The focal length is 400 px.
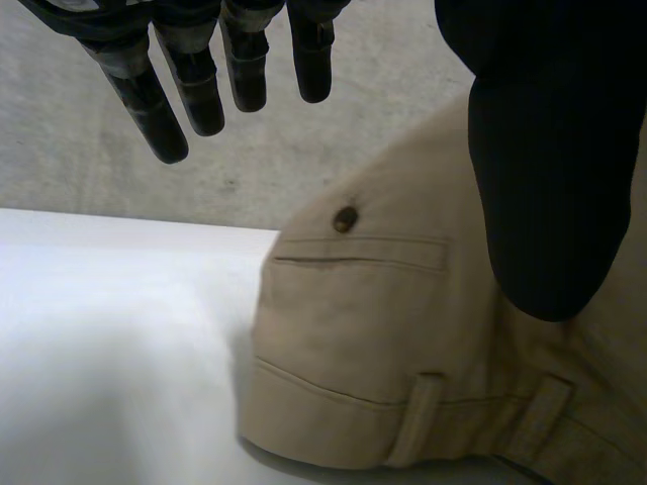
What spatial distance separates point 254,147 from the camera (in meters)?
0.684

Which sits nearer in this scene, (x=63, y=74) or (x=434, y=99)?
(x=63, y=74)

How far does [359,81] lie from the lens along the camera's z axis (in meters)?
0.762

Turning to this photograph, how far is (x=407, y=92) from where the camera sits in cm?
83.9

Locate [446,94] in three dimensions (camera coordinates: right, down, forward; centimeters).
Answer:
(27.9, -34.7, 90.5)

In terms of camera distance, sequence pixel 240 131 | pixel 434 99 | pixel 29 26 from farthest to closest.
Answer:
pixel 434 99
pixel 240 131
pixel 29 26

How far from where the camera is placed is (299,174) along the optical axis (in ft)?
2.465

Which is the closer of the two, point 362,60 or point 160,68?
point 160,68

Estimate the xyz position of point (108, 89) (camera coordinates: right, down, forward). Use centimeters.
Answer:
(-29.6, -21.5, 54.0)

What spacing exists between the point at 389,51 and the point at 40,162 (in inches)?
24.82

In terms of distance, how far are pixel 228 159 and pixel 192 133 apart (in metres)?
0.072

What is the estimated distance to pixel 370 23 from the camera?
0.736 m

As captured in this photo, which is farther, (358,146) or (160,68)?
(358,146)

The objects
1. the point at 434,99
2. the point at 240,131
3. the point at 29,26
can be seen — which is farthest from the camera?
the point at 434,99

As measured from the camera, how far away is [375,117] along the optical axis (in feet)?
2.661

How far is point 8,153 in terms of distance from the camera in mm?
501

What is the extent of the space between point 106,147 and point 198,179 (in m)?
0.139

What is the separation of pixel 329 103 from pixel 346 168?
0.134 meters

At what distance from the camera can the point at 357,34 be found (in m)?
0.728

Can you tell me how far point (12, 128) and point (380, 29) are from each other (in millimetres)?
622

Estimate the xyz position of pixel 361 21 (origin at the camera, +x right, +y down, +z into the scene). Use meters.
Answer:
(0.068, -0.412, 0.724)

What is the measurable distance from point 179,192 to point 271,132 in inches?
7.42

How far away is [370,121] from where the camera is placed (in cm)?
80.8
